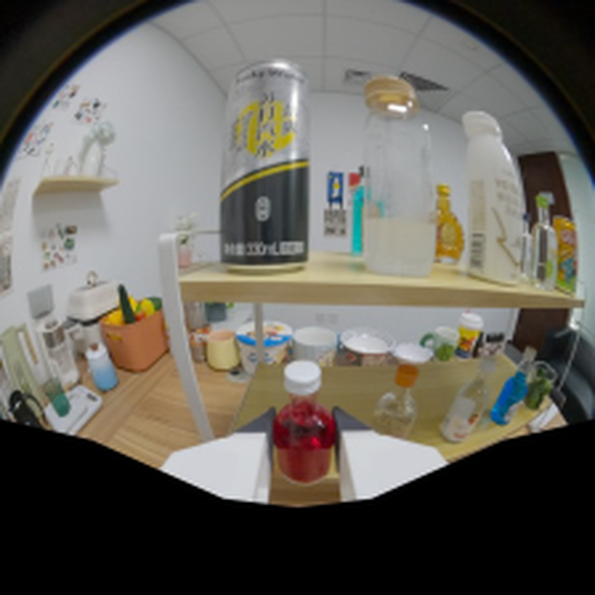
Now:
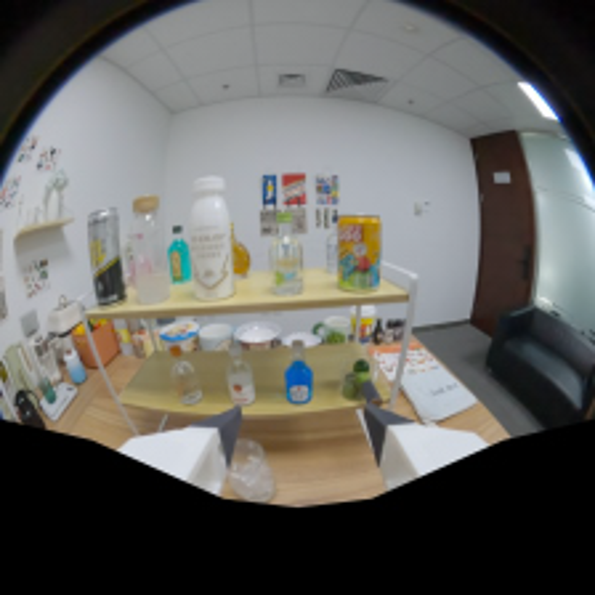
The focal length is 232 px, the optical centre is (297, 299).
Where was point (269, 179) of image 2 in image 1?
[336, 176]
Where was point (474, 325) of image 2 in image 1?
[515, 346]
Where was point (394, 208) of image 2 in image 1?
hidden
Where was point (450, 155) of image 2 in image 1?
[502, 172]
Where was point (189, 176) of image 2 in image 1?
hidden
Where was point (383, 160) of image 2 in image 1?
[446, 171]
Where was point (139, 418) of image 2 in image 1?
hidden
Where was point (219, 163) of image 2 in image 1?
hidden
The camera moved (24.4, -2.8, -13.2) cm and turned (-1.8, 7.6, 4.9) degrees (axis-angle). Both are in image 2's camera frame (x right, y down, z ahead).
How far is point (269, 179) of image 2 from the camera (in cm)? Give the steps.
In image 1: (336, 176)
Lens distortion: too large to triangulate
Estimated depth ≈ 184.3 cm
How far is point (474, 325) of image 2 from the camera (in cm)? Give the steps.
In image 1: (515, 346)
Lens distortion: too large to triangulate
Estimated depth ≈ 240.2 cm
